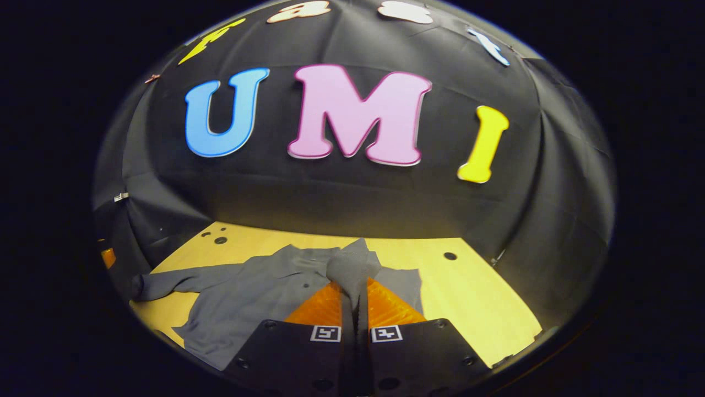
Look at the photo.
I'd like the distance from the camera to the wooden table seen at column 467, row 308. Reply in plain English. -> In camera coordinates, the wooden table seen at column 467, row 308 has a depth of 29.0cm.
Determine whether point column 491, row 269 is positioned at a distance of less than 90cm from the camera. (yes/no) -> Yes.
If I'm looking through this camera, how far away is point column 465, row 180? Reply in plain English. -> The distance from the camera to point column 465, row 180 is 50.7cm.
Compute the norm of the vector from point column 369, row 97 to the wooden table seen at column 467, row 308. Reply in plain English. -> A straight line from point column 369, row 97 to the wooden table seen at column 467, row 308 would be 63.8cm long.
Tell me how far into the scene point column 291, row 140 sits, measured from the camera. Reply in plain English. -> Measured from the camera, point column 291, row 140 is 40.6cm away.
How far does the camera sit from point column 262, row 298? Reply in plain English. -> Point column 262, row 298 appears at a camera distance of 30.2cm.
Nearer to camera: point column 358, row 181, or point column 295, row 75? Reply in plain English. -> The nearer to the camera, of point column 358, row 181 and point column 295, row 75, is point column 295, row 75.
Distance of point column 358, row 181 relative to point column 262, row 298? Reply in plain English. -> The straight-line distance between point column 262, row 298 and point column 358, row 181 is 42.3cm.
